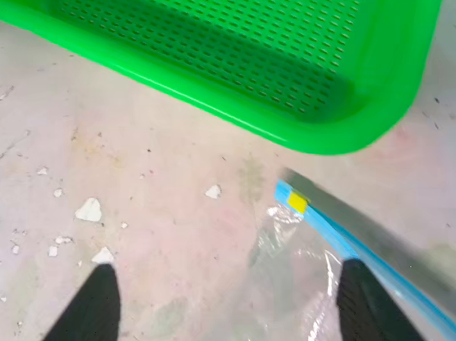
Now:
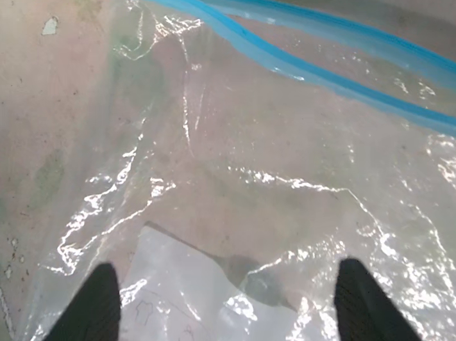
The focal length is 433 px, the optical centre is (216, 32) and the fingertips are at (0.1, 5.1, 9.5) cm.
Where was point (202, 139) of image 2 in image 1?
out of view
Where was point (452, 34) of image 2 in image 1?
out of view
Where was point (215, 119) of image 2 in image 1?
out of view
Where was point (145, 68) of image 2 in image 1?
[279, 268]
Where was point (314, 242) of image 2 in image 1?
out of view
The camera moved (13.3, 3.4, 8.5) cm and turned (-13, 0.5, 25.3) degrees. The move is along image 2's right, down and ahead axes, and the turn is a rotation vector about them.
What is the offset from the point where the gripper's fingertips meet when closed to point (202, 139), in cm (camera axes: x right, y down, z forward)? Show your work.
Match in image 1: out of view, so can't triangulate
Estimated depth ≈ 23.7 cm
Right of the camera ≈ -0.8 cm
Down from the camera ≈ 5.5 cm
Offset = (right, down, depth) - fingertips = (-0.8, 5.5, 23.7) - (0.1, 5.1, 9.5) = (-0.9, 0.4, 14.2) cm
If I closed now, would that point be between the fingertips? no
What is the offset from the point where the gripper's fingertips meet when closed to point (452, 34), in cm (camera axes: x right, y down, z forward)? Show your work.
Match in image 1: out of view, so can't triangulate
Estimated depth ≈ 21.3 cm
Right of the camera = (x - centre x) * depth / focal length = (452 - 216) * 21.3 / 433 = 11.6 cm
Down from the camera = (y - centre y) * depth / focal length = (34 - 32) * 21.3 / 433 = 0.1 cm
Offset = (right, down, depth) - fingertips = (11.6, 0.1, 21.3) - (0.1, 5.1, 9.5) = (11.5, -5.0, 11.8) cm
If I closed now, would that point be between the fingertips? no
